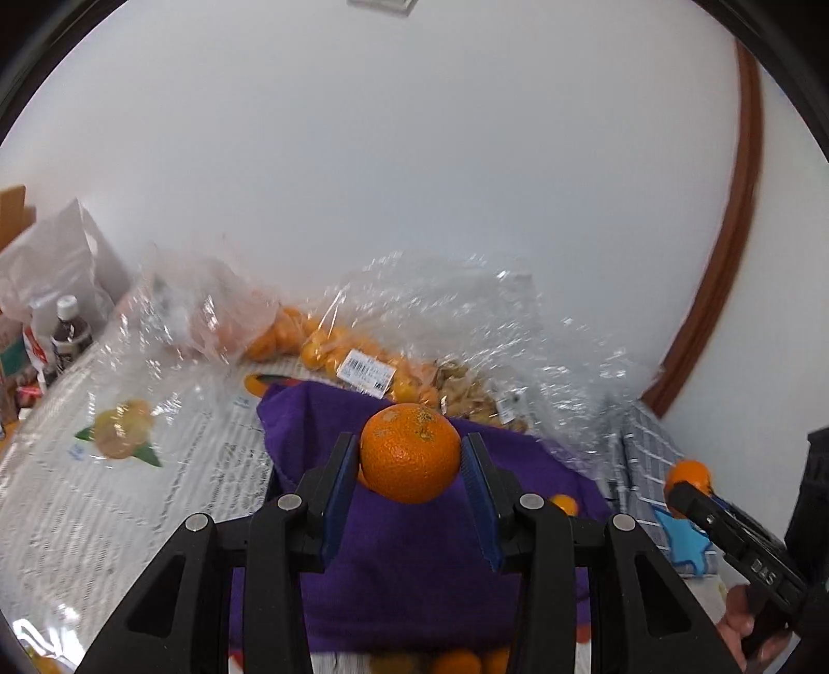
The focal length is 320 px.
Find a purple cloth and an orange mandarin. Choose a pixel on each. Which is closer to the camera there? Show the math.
Purple cloth: pixel (403, 566), depth ≈ 19.0 cm
Orange mandarin: pixel (410, 451), depth ≈ 10.9 cm
Compare the depths: 10.9 < 19.0
Closer to the camera: orange mandarin
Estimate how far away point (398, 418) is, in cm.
11.9
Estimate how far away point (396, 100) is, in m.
0.30
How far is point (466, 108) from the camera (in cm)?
31.4
